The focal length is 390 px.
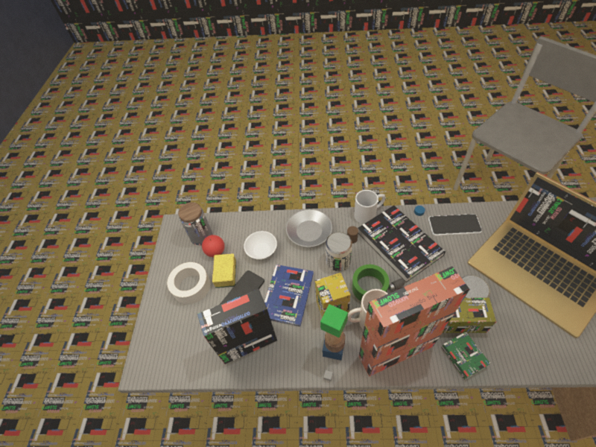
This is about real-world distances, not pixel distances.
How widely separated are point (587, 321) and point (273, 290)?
839mm

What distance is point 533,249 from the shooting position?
1148mm

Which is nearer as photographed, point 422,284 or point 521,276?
point 422,284

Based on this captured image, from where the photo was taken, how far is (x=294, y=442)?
1.733 metres

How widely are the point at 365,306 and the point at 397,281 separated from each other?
12.6cm

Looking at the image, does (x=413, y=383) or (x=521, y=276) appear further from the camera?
(x=521, y=276)

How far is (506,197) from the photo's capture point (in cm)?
245.6

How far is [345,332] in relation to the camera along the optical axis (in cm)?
105.1

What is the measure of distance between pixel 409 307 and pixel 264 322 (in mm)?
360

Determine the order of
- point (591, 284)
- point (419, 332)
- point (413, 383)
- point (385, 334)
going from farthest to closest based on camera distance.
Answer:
point (591, 284) → point (413, 383) → point (419, 332) → point (385, 334)

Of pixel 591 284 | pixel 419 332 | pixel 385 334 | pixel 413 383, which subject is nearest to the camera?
pixel 385 334

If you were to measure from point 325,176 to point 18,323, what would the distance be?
2.025 meters

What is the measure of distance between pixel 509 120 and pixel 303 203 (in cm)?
129.5

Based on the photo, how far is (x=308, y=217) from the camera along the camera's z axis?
1279 millimetres

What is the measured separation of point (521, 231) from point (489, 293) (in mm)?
271

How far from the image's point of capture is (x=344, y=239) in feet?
3.600

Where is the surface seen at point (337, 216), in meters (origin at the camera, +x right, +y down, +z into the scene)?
(0.130, -0.023, 1.284)

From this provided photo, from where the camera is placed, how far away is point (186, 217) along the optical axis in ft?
3.748

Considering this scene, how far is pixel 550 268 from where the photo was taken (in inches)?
43.59

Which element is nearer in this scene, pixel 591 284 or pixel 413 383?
pixel 413 383

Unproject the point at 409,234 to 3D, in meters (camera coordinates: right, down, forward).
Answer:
(0.343, 0.033, 1.194)

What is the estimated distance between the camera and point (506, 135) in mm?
2133

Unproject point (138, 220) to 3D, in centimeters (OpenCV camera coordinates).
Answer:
(-104.6, -1.7, 254.9)
